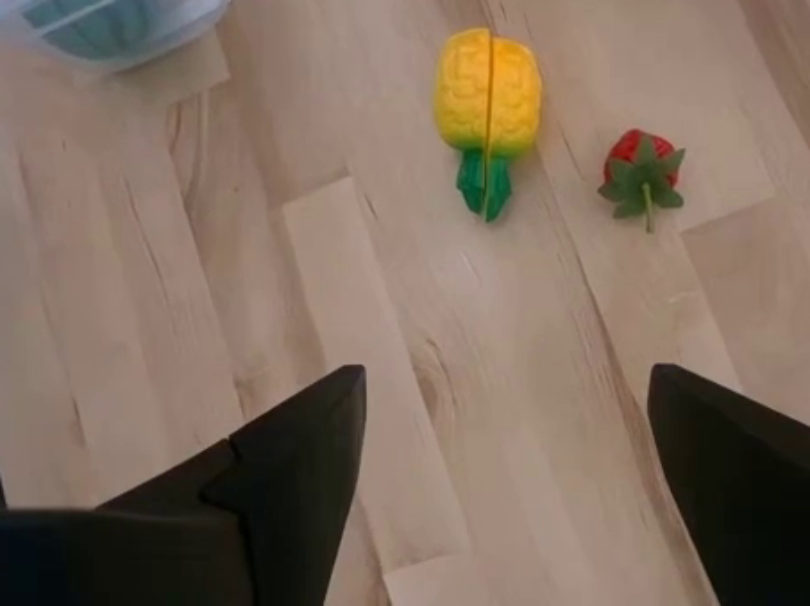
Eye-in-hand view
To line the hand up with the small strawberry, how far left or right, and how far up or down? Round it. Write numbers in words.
six centimetres to the right, then two centimetres up
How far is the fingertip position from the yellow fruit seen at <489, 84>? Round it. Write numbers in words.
seventeen centimetres
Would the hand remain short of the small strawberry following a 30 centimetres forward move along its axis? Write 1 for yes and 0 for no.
0
